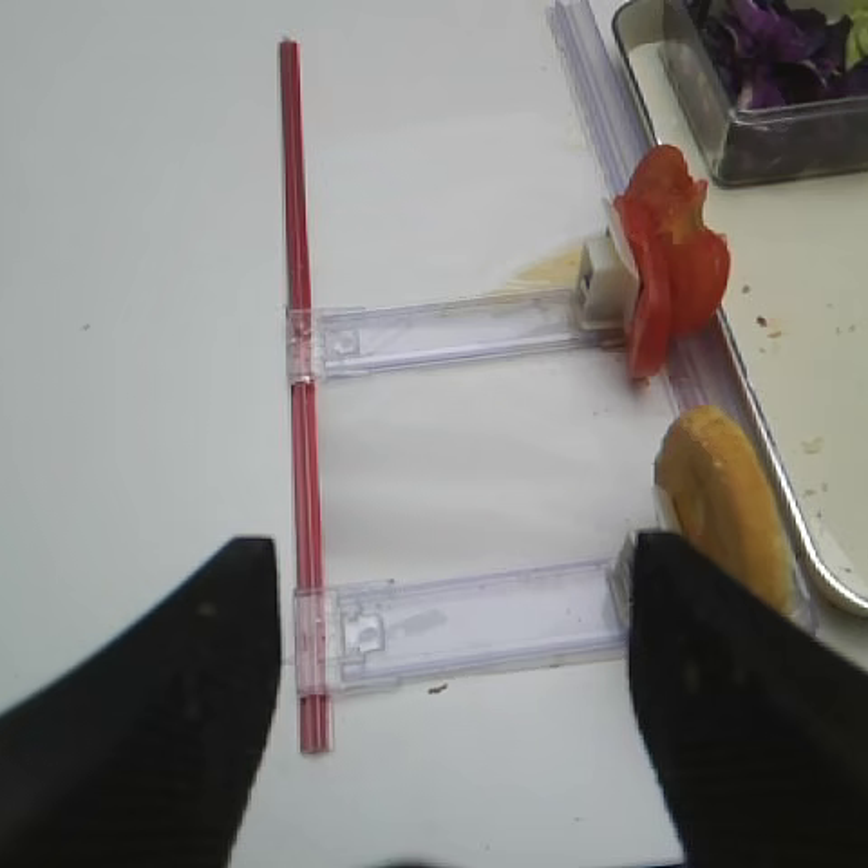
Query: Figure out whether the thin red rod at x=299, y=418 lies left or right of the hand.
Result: left
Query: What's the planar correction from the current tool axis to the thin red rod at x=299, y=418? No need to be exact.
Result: 6 cm to the left, 8 cm down
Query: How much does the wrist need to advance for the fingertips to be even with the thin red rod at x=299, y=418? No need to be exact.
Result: about 25 cm
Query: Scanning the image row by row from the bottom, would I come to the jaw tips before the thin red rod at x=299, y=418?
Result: yes
